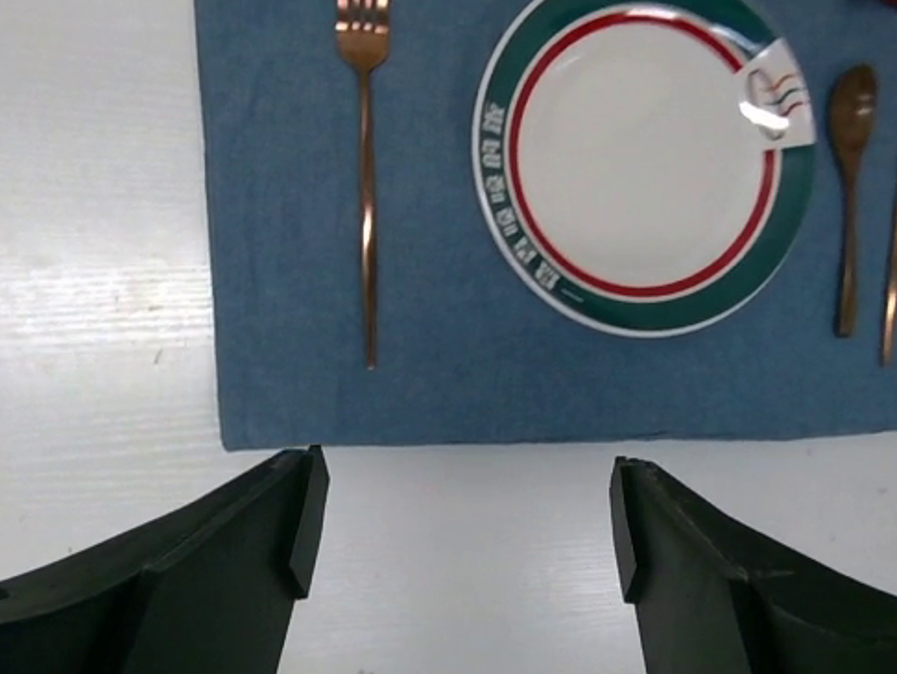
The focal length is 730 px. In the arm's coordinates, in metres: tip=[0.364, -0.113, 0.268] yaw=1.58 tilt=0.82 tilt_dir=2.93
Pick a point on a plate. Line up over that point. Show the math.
Plate: at (646, 133)
Spot straight below the gripper: (379, 379)
Error right in the picture ≈ 0.149 m
Error up in the picture ≈ 0.138 m
Picture right, in the arm's axes = (cos(yaw), sin(yaw)) = (cos(1.58), sin(1.58)) = (-0.009, 1.000)
Picture up, in the arm's axes = (-sin(yaw), cos(yaw)) = (-1.000, -0.009)
Move = error right * picture right + error up * picture up = 0.149 * (-0.009, 1.000) + 0.138 * (-1.000, -0.009) = (-0.139, 0.148) m
Target = tip + move = (0.364, -0.113) + (-0.139, 0.148) = (0.225, 0.035) m
Length of the move = sqrt((-0.139)^2 + 0.148^2) = 0.203 m
Lined up before the move (within 0.02 m)? 0.203 >= 0.02, so no
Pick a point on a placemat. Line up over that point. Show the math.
Placemat: at (482, 364)
Spot straight below the gripper: (379, 379)
Error right in the picture ≈ 0.057 m
Error up in the picture ≈ 0.008 m
Picture right, in the arm's axes = (cos(yaw), sin(yaw)) = (cos(1.58), sin(1.58)) = (-0.009, 1.000)
Picture up, in the arm's axes = (-sin(yaw), cos(yaw)) = (-1.000, -0.009)
Move = error right * picture right + error up * picture up = 0.057 * (-0.009, 1.000) + 0.008 * (-1.000, -0.009) = (-0.009, 0.057) m
Target = tip + move = (0.364, -0.113) + (-0.009, 0.057) = (0.355, -0.056) m
Length of the move = sqrt((-0.009)^2 + 0.057^2) = 0.058 m
Lined up before the move (within 0.02 m)? 0.058 >= 0.02, so no
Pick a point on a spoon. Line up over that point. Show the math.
Spoon: at (855, 96)
Spot straight below the gripper: (379, 379)
Error right in the picture ≈ 0.278 m
Error up in the picture ≈ 0.165 m
Picture right, in the arm's axes = (cos(yaw), sin(yaw)) = (cos(1.58), sin(1.58)) = (-0.009, 1.000)
Picture up, in the arm's axes = (-sin(yaw), cos(yaw)) = (-1.000, -0.009)
Move = error right * picture right + error up * picture up = 0.278 * (-0.009, 1.000) + 0.165 * (-1.000, -0.009) = (-0.168, 0.277) m
Target = tip + move = (0.364, -0.113) + (-0.168, 0.277) = (0.196, 0.164) m
Length of the move = sqrt((-0.168)^2 + 0.277^2) = 0.324 m
Lined up before the move (within 0.02 m)? 0.324 >= 0.02, so no
